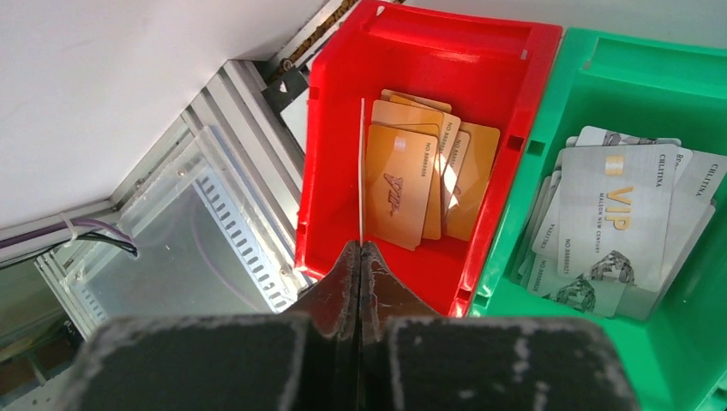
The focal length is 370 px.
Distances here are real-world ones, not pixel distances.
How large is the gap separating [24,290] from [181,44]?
9.600 ft

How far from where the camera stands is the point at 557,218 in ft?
0.76

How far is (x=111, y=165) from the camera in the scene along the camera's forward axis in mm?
393

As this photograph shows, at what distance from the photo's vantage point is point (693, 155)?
0.19 meters

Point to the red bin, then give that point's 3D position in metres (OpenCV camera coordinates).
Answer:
[411, 34], at (0.027, -0.101, 0.214)

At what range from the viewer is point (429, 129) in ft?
0.84

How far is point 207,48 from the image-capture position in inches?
11.39

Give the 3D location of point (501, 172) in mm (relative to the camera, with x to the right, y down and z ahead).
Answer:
(67, -17, 182)

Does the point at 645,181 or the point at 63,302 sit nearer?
the point at 645,181

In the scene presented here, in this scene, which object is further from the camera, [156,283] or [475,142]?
[156,283]

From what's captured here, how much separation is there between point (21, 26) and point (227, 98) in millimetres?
163

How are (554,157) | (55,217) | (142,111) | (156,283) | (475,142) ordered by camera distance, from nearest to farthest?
(554,157) < (475,142) < (142,111) < (55,217) < (156,283)

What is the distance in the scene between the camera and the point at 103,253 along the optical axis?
1.687ft

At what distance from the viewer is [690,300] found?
8.06 inches

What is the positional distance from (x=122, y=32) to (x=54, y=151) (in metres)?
0.15

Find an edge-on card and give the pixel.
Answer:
(361, 171)

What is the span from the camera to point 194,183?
0.39 m

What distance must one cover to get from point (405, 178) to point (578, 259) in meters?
0.13

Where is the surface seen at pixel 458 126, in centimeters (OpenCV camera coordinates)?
(6.3, -5.5, 24.8)
